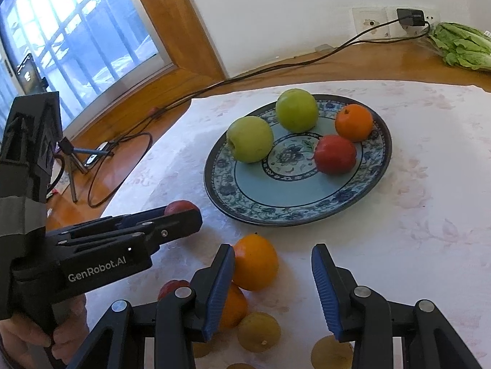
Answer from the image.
<question>Planning a pinch grasp: is the apple @ (248,136) narrower than the 1.2 inches finger gap? Reply YES or NO.</question>
<answer>NO</answer>
<question>The blue patterned plate @ (283,190) to the apple @ (248,136), how far? No need to be exact.</question>
<answer>2 inches</answer>
<question>How far away does the blue patterned plate @ (283,190) sit from the point where this was shot? No need to be exact.</question>
<answer>7 inches</answer>
<question>Is the red fruit @ (335,152)'s width under 0.51 inches? Reply YES or NO.</question>
<answer>NO</answer>
<question>Camera distance of the apple @ (248,136)? No need to be exact.</question>
<answer>7 inches</answer>
<question>Compute the depth of the red fruit @ (335,152) in camera coordinates. No need to be exact.</question>
<answer>6 inches</answer>
<question>In three-dimensional space, how far apart are the red fruit @ (335,152) and the round orange fruit @ (256,259)? No need to be exact.</question>
<answer>4 inches</answer>
